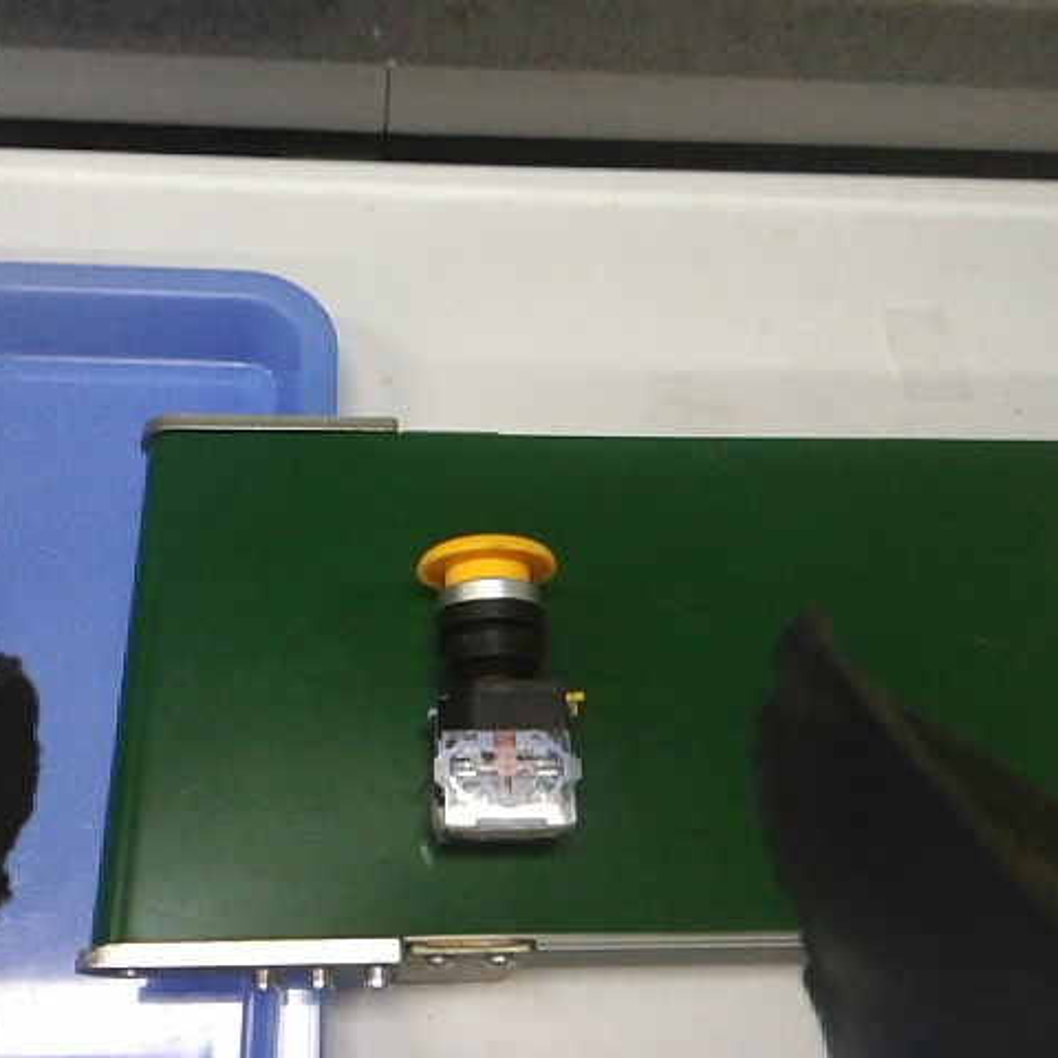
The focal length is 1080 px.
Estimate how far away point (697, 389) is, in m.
0.43
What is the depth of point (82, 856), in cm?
33.6
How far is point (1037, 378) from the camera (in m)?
0.45
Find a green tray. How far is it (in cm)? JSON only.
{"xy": [270, 816], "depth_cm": 28.0}
